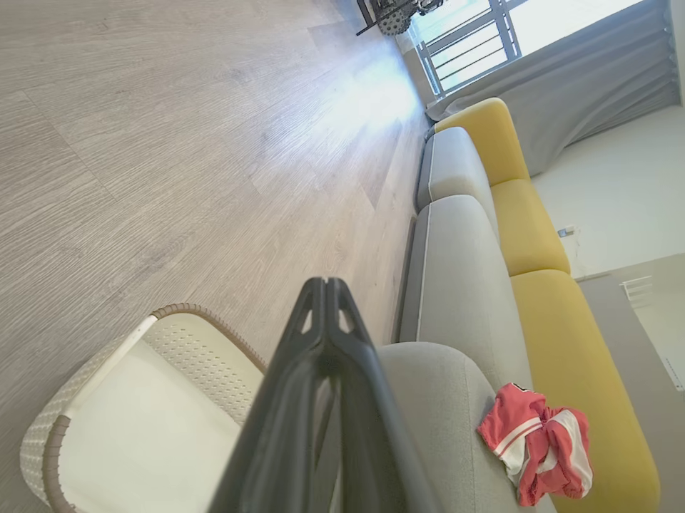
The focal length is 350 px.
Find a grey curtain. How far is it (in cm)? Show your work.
Location: (579, 93)
Opposite edges: (542, 48), (587, 137)
Span in the image = √((587 - 542)² + (137 - 48)²) = 100 px
Real span ≈ 91.7 cm
Depth = focal length · real span / span in the image = 350 · 91.7 / 100 = 320.9 cm
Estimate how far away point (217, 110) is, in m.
0.799
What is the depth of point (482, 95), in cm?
332.5
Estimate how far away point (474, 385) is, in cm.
66.5
